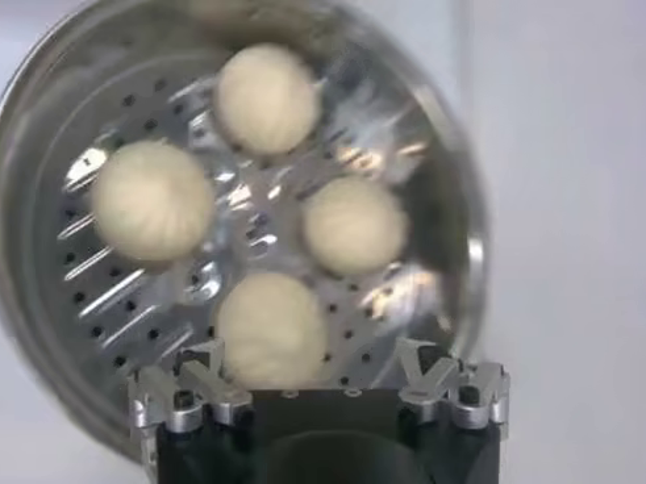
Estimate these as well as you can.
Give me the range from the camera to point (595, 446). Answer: 17.1 in
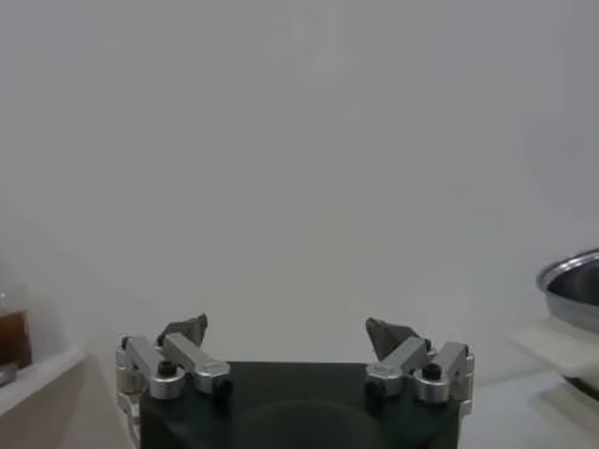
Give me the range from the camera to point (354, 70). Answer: 24.6 in
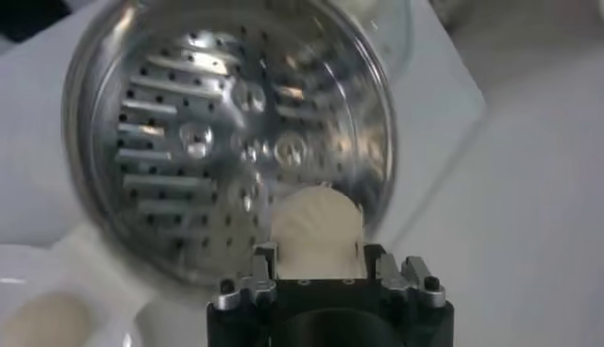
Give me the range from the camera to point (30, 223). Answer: 14.5 in
